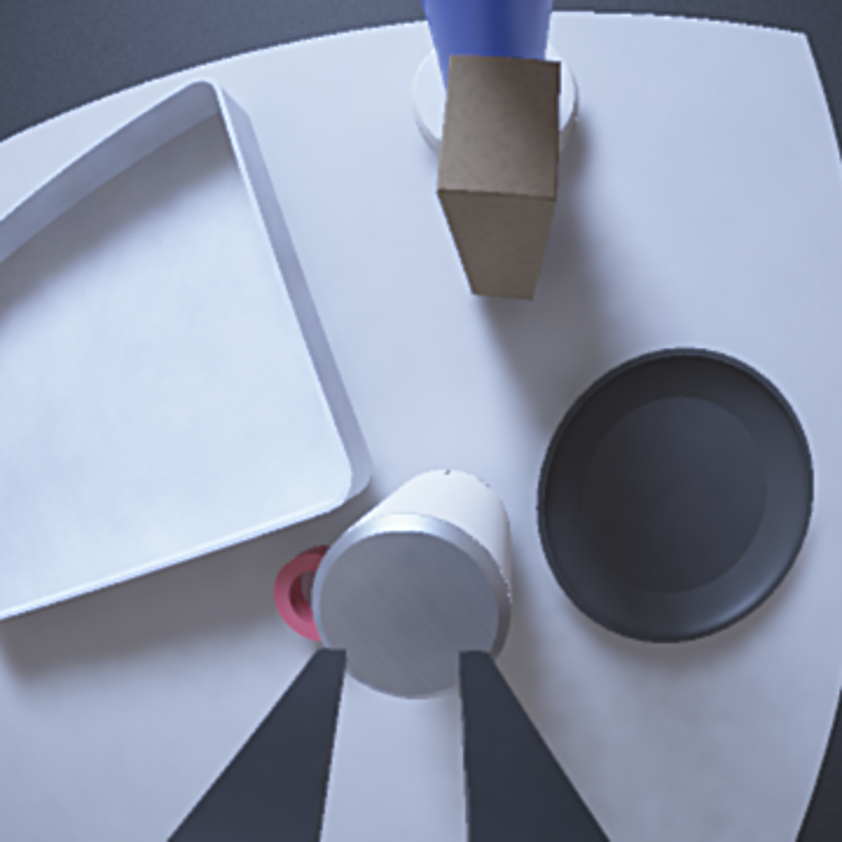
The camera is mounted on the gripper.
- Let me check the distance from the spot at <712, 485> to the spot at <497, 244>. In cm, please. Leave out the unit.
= 17.7
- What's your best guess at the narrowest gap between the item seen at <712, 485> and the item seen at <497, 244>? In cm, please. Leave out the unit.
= 5.1
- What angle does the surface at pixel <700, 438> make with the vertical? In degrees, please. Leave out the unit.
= 90
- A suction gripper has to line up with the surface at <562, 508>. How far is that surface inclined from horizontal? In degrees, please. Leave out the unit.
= 27
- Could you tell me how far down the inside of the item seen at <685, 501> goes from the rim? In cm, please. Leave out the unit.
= 1.2
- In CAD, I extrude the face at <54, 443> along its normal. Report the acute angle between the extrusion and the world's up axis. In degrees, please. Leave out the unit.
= 0
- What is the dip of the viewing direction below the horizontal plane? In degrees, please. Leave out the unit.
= 81
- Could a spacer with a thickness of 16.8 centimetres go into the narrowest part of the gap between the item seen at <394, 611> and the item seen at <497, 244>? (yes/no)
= no
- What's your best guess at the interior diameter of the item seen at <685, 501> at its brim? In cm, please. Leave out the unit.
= 14.5
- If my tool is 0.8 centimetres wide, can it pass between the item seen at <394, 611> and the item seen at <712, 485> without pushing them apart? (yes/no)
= yes
